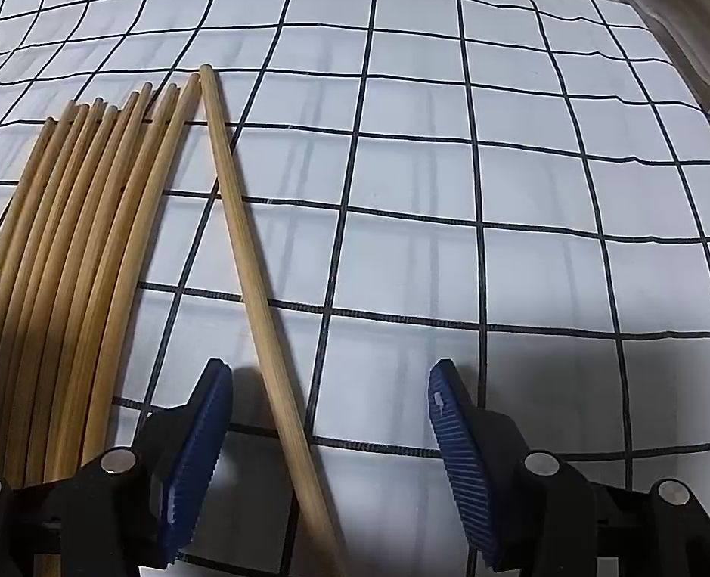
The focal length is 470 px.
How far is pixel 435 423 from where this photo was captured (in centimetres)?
11.7

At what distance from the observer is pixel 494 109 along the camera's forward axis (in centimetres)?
18.4

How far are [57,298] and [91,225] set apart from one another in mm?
31

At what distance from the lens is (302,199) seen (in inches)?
6.29

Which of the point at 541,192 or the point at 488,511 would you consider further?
the point at 541,192

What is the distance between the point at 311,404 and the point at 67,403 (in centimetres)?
7.4

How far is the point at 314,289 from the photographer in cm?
14.2

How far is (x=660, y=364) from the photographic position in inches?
4.98

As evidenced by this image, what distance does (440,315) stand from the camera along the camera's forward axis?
139 mm

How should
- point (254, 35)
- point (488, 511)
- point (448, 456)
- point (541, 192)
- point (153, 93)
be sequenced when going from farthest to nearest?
1. point (254, 35)
2. point (153, 93)
3. point (541, 192)
4. point (448, 456)
5. point (488, 511)

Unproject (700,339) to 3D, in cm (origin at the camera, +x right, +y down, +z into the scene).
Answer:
(12.0, 1.9, 12.8)

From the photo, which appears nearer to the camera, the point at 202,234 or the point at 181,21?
the point at 202,234

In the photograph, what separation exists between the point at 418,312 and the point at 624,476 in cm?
8.2

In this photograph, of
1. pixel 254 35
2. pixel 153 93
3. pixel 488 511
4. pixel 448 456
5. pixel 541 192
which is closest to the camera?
pixel 488 511

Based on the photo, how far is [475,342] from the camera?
135 mm

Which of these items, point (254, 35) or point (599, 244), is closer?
point (599, 244)

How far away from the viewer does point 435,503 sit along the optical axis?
11.2cm

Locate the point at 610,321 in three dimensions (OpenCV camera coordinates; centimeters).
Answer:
(8.4, 1.1, 13.6)

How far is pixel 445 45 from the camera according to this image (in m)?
0.205

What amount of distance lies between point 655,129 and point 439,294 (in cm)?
13.8

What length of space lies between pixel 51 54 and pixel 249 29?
0.428ft

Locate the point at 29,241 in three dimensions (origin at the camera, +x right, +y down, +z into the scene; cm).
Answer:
(-12.4, -1.7, 14.5)

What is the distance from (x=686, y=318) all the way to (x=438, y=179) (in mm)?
105
